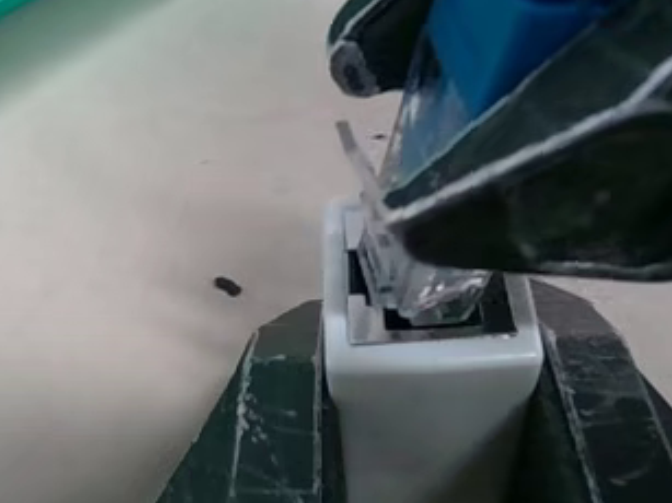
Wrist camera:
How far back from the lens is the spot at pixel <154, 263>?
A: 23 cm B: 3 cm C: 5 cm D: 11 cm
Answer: D
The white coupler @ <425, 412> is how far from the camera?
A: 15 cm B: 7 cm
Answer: B
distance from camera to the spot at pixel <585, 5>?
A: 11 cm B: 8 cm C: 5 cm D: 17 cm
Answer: C
